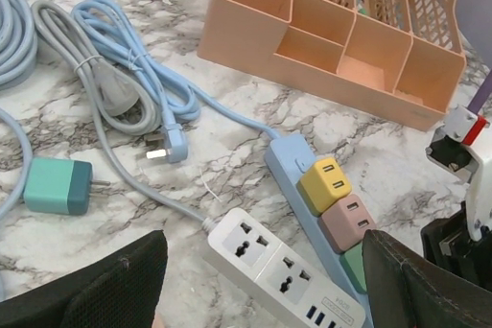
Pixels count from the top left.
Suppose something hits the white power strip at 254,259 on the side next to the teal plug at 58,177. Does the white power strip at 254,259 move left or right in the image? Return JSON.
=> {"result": "right"}
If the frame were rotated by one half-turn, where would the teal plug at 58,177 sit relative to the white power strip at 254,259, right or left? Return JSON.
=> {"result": "right"}
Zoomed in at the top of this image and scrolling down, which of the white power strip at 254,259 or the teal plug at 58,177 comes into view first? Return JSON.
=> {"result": "the teal plug"}
